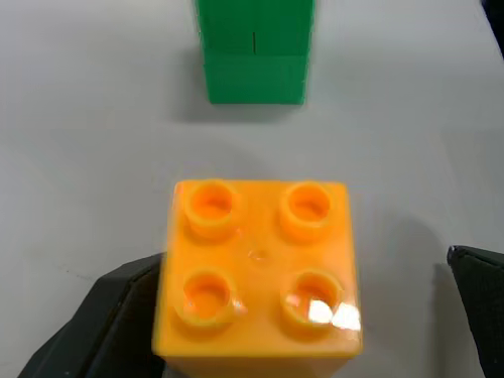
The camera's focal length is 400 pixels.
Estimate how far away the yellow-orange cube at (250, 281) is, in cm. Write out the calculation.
True size ≈ 3.6 cm
Edge pixels: (161, 281), (355, 283)
Apparent size = sqrt((355 - 161)^2 + (283 - 281)^2) = 194 px
Distance from the camera = focal length * true size / apparent size = 400 * 3.6 / 194 = 7.4 cm
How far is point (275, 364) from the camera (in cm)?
7.4
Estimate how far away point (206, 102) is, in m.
0.133
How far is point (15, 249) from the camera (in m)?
0.105
